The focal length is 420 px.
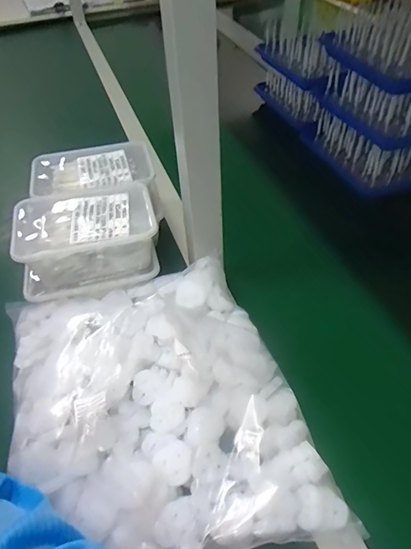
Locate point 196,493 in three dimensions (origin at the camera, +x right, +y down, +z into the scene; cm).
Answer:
(-0.8, 19.9, 36.2)

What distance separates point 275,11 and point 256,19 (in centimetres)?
8.3

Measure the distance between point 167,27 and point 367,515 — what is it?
0.766m

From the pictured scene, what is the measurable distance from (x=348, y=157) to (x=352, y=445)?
0.517 meters

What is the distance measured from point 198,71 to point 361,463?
26.46 inches

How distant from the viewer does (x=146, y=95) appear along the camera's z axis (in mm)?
1307

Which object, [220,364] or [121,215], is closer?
[220,364]

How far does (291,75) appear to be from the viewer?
89.6 cm

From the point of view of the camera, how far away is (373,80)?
0.689m

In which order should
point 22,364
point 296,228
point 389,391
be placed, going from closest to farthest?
point 22,364
point 296,228
point 389,391

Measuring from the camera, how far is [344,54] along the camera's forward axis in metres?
0.762

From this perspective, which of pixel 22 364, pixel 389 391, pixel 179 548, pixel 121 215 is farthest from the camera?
pixel 389 391

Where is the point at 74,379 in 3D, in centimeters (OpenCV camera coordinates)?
(-13.1, 10.7, 41.1)

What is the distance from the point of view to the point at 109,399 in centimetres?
41.9

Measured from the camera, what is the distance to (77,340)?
0.441 meters

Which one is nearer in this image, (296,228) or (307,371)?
(296,228)

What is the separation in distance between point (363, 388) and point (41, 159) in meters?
0.648

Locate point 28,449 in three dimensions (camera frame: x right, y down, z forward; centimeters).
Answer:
(-16.6, 16.4, 37.9)

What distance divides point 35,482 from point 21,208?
0.319m

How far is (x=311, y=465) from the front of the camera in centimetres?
37.4

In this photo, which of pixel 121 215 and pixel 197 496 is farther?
pixel 121 215

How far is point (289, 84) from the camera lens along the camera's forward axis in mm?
939

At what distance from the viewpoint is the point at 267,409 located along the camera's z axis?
417 mm
